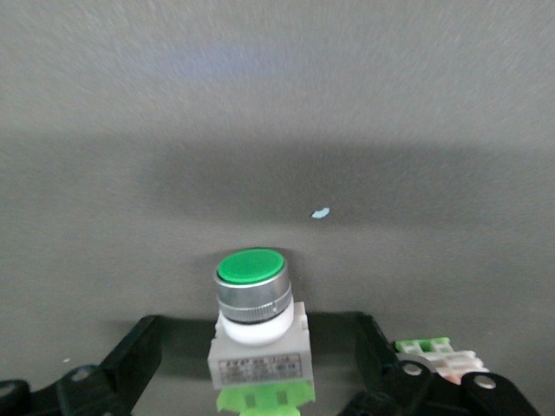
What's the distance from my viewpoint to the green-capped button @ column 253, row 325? 11.5 centimetres
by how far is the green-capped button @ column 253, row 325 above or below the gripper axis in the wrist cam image 2.8 centimetres up
